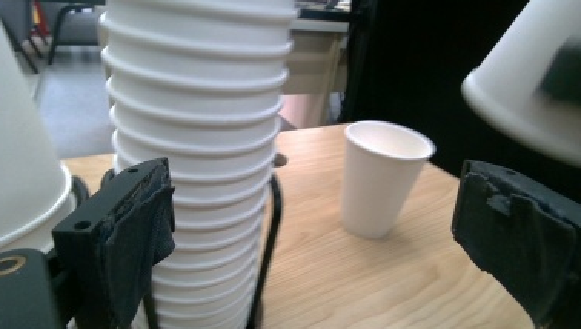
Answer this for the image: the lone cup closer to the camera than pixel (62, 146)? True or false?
True.
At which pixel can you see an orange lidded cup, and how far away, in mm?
I can't see the orange lidded cup here.
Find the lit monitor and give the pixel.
I can't spot any lit monitor.
